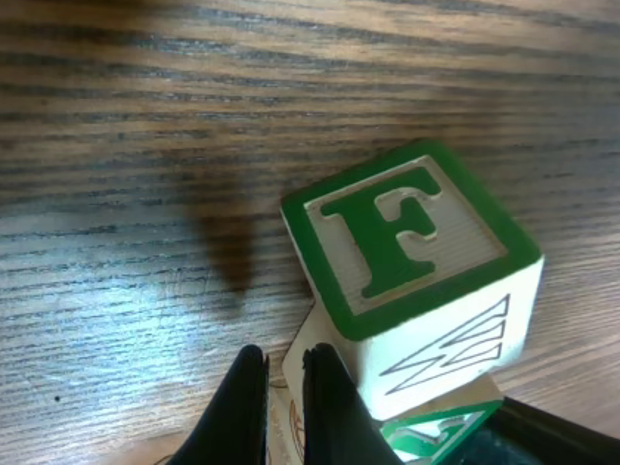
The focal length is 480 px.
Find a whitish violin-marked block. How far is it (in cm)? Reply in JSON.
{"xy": [422, 263], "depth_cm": 7.0}
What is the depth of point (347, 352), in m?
0.069
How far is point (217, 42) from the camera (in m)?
0.061
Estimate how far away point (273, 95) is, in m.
0.069
